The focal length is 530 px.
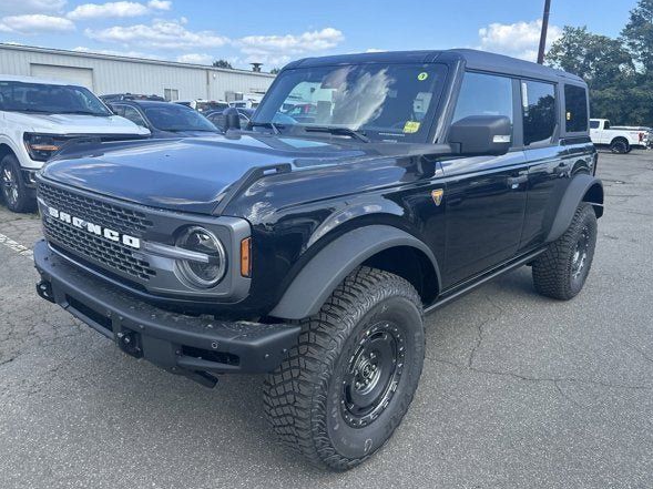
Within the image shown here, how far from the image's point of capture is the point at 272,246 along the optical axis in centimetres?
209

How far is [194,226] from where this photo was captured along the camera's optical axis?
206 cm

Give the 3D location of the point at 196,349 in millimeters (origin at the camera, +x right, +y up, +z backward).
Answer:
(-519, -422, -2145)

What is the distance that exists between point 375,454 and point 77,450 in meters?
1.45

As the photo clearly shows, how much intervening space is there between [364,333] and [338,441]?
19.7 inches

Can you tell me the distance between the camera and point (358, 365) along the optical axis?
2542mm

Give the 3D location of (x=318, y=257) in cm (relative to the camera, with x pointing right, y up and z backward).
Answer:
(-3, -6, -226)

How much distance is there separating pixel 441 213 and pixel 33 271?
163 inches

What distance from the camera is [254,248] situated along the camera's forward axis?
6.72 ft

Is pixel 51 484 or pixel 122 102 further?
pixel 122 102

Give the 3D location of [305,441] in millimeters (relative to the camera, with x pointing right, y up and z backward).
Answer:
(-90, -848, -2294)

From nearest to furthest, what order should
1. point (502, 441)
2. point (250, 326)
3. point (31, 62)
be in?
point (250, 326) < point (502, 441) < point (31, 62)

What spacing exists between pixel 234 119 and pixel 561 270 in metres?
3.01

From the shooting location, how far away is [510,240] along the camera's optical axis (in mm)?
3718

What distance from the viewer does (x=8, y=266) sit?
526 cm

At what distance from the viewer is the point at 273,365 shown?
2.11m

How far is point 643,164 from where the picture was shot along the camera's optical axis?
23512 mm

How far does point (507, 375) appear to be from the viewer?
11.3 ft

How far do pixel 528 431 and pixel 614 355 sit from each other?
1.37 m

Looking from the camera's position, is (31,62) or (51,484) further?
(31,62)

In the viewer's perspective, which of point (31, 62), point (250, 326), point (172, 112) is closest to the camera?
point (250, 326)

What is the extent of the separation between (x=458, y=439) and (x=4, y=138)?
279 inches

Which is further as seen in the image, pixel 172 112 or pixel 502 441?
pixel 172 112
